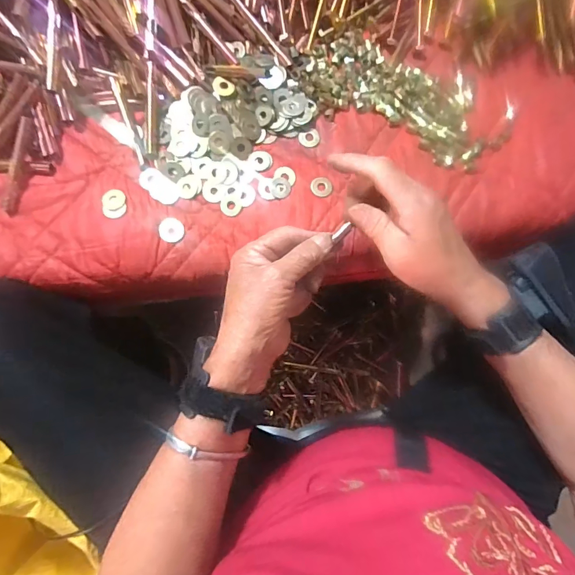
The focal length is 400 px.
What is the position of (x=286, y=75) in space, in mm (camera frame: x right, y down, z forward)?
(1, -222, 432)

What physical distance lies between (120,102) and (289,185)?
0.610ft

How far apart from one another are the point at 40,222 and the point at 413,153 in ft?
1.244

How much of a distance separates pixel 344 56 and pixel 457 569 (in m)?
0.477

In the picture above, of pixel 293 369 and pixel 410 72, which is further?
pixel 293 369

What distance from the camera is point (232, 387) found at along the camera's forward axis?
0.989ft

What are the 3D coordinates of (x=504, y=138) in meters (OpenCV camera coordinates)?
(0.243, -0.166, 0.431)

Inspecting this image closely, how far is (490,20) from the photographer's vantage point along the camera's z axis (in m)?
0.444

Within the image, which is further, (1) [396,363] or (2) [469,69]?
(1) [396,363]

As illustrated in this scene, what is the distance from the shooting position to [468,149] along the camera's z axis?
422 mm

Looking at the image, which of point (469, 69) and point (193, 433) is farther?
point (469, 69)

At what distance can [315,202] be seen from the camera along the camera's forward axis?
16.50 inches

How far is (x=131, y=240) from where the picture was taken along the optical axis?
41.3 centimetres

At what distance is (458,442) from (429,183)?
57.9 centimetres

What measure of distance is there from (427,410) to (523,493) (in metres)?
0.223

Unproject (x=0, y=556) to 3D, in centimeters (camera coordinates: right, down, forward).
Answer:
(-37.8, 36.1, 56.6)

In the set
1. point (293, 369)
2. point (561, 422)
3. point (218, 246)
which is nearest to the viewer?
point (561, 422)

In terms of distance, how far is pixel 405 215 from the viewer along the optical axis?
29.8 cm

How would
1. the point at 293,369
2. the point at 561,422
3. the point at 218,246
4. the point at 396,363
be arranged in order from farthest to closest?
the point at 396,363 → the point at 293,369 → the point at 218,246 → the point at 561,422

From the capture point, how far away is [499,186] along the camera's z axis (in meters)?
0.421

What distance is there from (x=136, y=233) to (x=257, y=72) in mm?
208

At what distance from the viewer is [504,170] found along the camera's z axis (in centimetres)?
42.4

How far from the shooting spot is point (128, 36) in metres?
0.428
